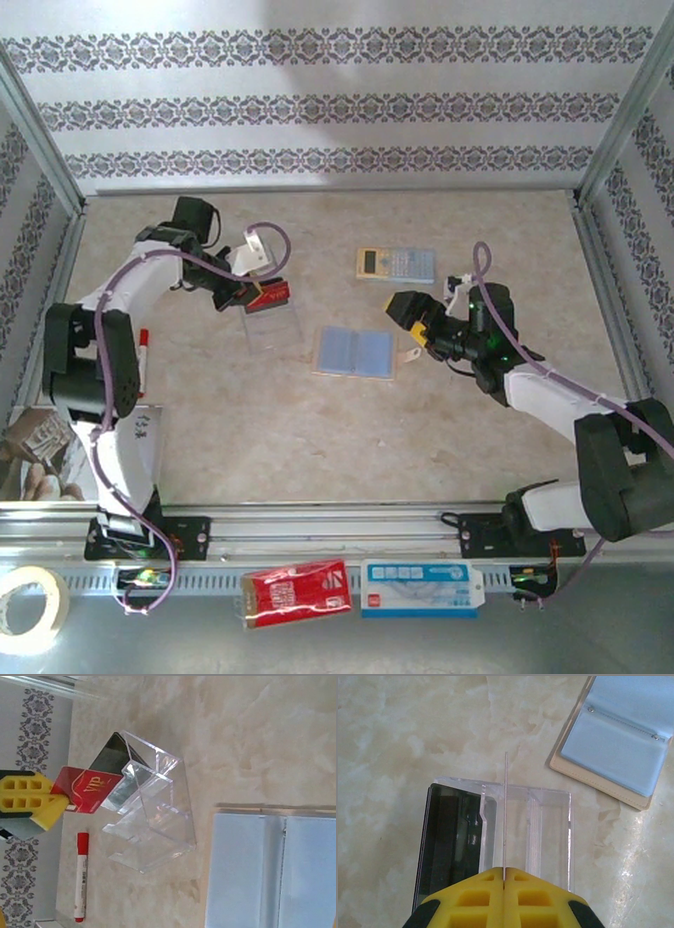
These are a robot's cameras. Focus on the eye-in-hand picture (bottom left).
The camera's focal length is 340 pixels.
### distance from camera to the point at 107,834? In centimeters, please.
49.9 cm

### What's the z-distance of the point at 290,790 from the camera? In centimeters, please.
22.3 cm

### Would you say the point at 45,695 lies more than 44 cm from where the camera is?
yes

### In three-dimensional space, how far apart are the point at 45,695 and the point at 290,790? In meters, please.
0.751 m

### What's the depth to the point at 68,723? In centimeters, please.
83.8 cm

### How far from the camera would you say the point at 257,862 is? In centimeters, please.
23.0 cm

